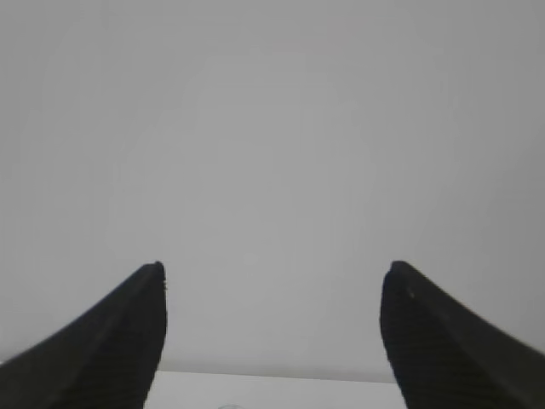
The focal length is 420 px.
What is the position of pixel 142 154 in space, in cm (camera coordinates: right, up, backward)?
(-14.3, 3.7, -45.6)

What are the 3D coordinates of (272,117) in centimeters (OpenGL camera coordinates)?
(-0.2, 7.6, -44.0)

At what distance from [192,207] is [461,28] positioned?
13.06 inches

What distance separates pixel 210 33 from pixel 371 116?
0.18 metres

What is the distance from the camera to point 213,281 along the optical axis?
0.49 meters

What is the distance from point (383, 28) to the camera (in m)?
0.41

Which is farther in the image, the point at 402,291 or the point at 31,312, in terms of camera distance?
the point at 31,312

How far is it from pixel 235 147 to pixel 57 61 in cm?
20.2

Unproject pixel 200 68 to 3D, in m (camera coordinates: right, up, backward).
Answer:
(-0.076, 0.124, -0.431)

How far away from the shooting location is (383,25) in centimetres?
41.5

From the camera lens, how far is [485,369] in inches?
2.73

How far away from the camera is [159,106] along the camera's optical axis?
1.451 feet

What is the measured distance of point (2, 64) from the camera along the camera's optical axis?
1.434ft

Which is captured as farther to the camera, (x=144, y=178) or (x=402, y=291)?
(x=144, y=178)

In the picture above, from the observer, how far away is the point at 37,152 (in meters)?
0.46

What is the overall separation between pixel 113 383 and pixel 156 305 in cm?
2.8

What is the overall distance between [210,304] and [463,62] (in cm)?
38.3

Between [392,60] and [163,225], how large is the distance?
11.92 inches

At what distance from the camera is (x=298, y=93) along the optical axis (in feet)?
1.42

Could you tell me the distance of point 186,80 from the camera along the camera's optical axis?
17.10 inches
